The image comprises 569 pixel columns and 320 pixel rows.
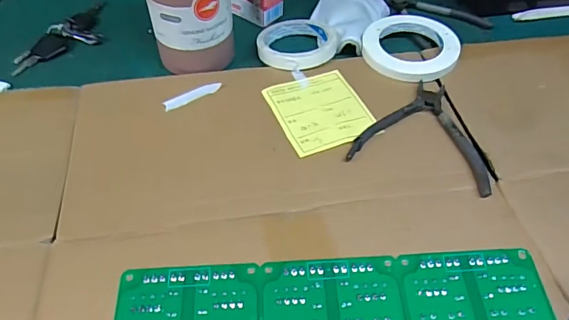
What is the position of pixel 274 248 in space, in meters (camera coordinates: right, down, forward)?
(-0.008, 0.073, 0.366)

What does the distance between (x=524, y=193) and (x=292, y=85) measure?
256 millimetres

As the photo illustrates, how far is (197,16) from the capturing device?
0.457 m

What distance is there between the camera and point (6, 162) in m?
0.411

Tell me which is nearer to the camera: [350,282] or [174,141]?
[350,282]

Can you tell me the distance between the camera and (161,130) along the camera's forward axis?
1.492 feet

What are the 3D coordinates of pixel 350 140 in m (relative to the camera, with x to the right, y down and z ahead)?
(0.065, -0.019, 0.439)

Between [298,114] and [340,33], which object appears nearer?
[298,114]

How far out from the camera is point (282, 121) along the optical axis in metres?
0.459

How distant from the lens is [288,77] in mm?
504

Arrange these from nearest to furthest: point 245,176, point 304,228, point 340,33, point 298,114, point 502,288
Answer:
point 502,288
point 304,228
point 245,176
point 298,114
point 340,33

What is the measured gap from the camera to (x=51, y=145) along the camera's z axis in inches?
17.03

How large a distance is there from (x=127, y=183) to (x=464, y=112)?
1.148 ft

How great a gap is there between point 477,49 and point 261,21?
274 mm

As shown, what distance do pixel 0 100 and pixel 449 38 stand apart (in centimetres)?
50.8

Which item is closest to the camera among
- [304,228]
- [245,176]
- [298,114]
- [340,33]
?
[304,228]

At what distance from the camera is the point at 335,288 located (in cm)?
22.1

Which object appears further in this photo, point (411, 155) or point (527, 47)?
point (527, 47)

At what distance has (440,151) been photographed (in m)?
0.435

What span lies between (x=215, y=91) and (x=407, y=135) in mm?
211

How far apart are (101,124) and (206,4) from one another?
0.533 feet

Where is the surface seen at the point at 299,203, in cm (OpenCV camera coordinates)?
(1.4, 3.9, 39.4)

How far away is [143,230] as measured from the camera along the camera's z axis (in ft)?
1.246
